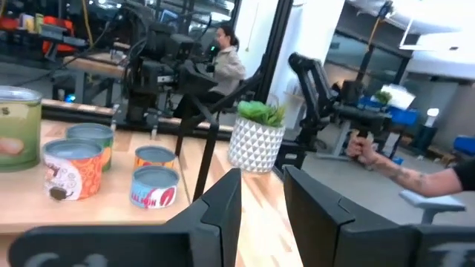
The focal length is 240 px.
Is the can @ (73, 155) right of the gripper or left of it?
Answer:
left
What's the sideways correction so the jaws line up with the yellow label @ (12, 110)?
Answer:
left 290 mm
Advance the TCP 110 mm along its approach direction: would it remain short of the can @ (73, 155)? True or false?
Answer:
true
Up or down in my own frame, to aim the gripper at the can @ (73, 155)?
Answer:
down
